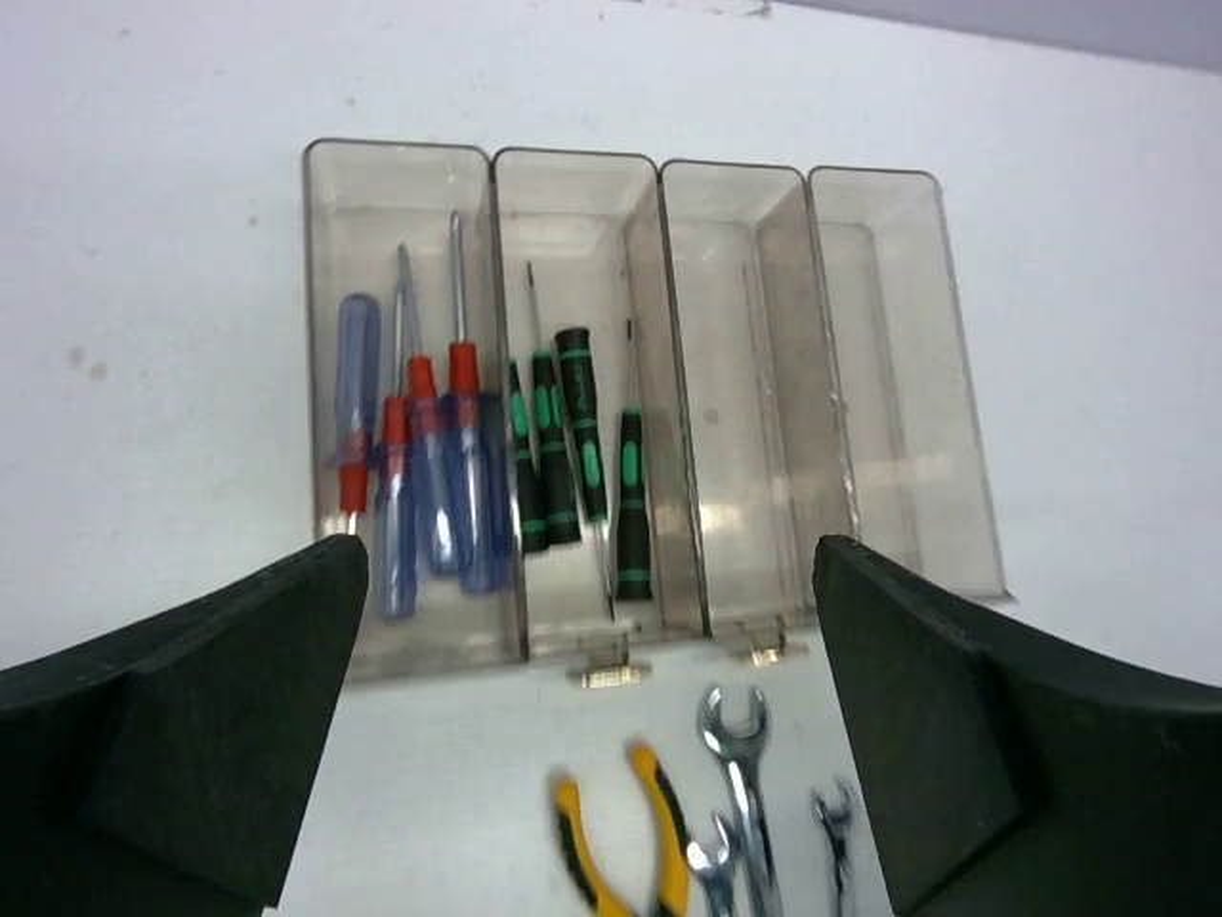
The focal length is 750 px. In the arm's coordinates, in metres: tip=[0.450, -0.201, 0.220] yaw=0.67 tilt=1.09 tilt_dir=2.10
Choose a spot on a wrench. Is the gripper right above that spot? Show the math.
Wrench: at (715, 868)
Where the gripper would land: (493, 585)
Error right in the picture ≈ 0.111 m
Error up in the picture ≈ -0.134 m
Picture right, in the arm's axes = (cos(yaw), sin(yaw)) = (cos(0.67), sin(0.67)) = (0.784, 0.621)
Picture up, in the arm's axes = (-sin(yaw), cos(yaw)) = (-0.621, 0.784)
Move = error right * picture right + error up * picture up = 0.111 * (0.784, 0.621) + (-0.134) * (-0.621, 0.784) = (0.170, -0.036) m
New position = tip + move = (0.450, -0.201) + (0.170, -0.036) = (0.620, -0.237) m
Distance to move = sqrt(0.170^2 + (-0.036)^2) = 0.174 m
Lined up (within 0.02 m)? 0.174 >= 0.02, so no
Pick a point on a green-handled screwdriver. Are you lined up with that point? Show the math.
Green-handled screwdriver: at (631, 511)
Where the gripper would land: (493, 585)
Error right in the picture ≈ 0.066 m
Error up in the picture ≈ 0.036 m
Picture right, in the arm's axes = (cos(yaw), sin(yaw)) = (cos(0.67), sin(0.67)) = (0.784, 0.621)
Picture up, in the arm's axes = (-sin(yaw), cos(yaw)) = (-0.621, 0.784)
Move = error right * picture right + error up * picture up = 0.066 * (0.784, 0.621) + 0.036 * (-0.621, 0.784) = (0.029, 0.069) m
New position = tip + move = (0.450, -0.201) + (0.029, 0.069) = (0.479, -0.132) m
Distance to move = sqrt(0.029^2 + 0.069^2) = 0.075 m
Lined up (within 0.02 m)? 0.075 >= 0.02, so no
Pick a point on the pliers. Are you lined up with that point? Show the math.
Pliers: at (673, 870)
Where the gripper would land: (493, 585)
Error right in the picture ≈ 0.088 m
Error up in the picture ≈ -0.131 m
Picture right, in the arm's axes = (cos(yaw), sin(yaw)) = (cos(0.67), sin(0.67)) = (0.784, 0.621)
Picture up, in the arm's axes = (-sin(yaw), cos(yaw)) = (-0.621, 0.784)
Move = error right * picture right + error up * picture up = 0.088 * (0.784, 0.621) + (-0.131) * (-0.621, 0.784) = (0.150, -0.048) m
New position = tip + move = (0.450, -0.201) + (0.150, -0.048) = (0.600, -0.249) m
Distance to move = sqrt(0.150^2 + (-0.048)^2) = 0.157 m
Lined up (within 0.02 m)? 0.157 >= 0.02, so no
